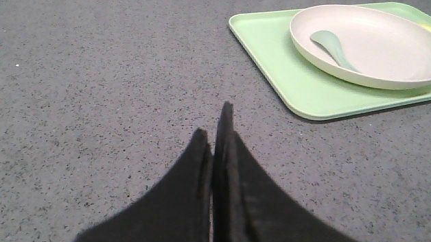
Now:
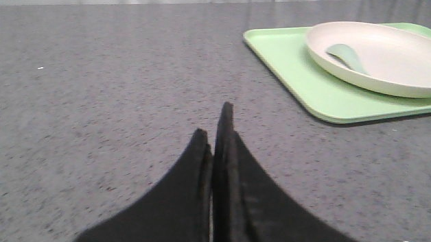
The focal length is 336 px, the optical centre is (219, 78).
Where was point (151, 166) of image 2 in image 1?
[129, 176]
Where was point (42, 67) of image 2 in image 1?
[19, 64]
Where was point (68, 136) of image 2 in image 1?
[48, 143]
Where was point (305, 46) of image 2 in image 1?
[289, 34]
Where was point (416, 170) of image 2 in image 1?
[388, 169]
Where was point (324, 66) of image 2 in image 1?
[306, 57]
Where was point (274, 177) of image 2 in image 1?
hidden
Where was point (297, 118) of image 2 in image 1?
[276, 115]
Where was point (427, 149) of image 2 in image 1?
[401, 146]
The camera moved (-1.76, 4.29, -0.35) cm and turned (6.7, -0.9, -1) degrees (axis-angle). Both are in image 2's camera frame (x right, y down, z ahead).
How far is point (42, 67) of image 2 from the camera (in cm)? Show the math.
Match in image 1: (19, 64)
Lens distortion: small
With the camera's turn undone = (19, 64) rotated by (-6.7, 0.9, 1) degrees = (26, 100)
Parallax in y = 100 - 67 = 33 px
Pixels from centre = 100 - 78 = 22 px
Depth = (focal length × move down - pixels from centre × move ahead) / parallax = (336 × 4.29 - 22 × (-0.35)) / 33 = (1441.44 - (-7.7)) / 33 = 1449.14 / 33 = 43.9 cm
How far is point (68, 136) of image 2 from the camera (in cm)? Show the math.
Match in image 1: (48, 143)
Lens distortion: small
With the camera's turn undone = (48, 143) rotated by (-6.7, 0.9, 1) degrees = (48, 181)
Parallax in y = 181 - 136 = 45 px
Pixels from centre = 181 - 78 = 103 px
Depth = (focal length × move down - pixels from centre × move ahead) / parallax = (336 × 4.29 - 103 × (-0.35)) / 45 = (1441.44 - (-36.05)) / 45 = 1477.49 / 45 = 32.8 cm
